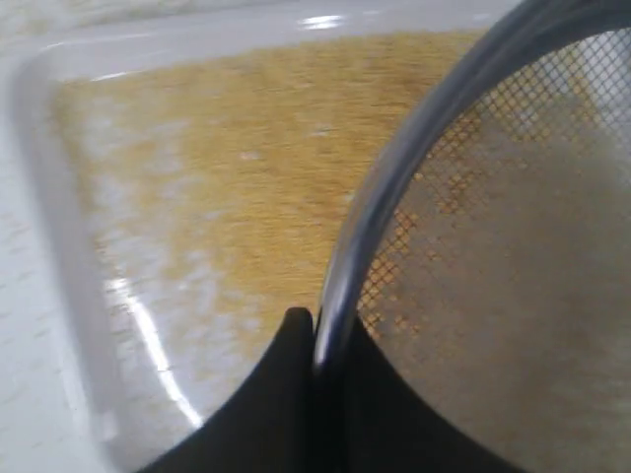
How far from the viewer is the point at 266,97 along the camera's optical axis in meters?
0.200

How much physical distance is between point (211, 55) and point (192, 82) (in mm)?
13

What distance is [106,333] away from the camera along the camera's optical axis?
199mm

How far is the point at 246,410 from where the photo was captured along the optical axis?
0.245 ft

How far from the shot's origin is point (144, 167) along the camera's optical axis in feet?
0.650

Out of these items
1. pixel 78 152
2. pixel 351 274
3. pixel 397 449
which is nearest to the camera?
pixel 397 449

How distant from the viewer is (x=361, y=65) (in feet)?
0.665

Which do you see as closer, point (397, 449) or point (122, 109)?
point (397, 449)

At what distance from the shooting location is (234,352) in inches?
8.05

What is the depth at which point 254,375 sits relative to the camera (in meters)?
0.085

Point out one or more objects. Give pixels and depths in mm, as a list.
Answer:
- tray (69, 297): 196 mm

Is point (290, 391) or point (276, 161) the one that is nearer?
point (290, 391)

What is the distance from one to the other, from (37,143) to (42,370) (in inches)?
3.62

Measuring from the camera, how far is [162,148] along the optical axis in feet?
0.651

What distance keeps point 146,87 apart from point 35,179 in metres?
0.056

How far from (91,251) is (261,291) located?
7.0cm

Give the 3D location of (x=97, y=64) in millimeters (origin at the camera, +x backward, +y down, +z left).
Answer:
(-195, -60, 86)

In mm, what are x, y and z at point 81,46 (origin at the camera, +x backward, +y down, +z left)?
(-192, -66, 91)
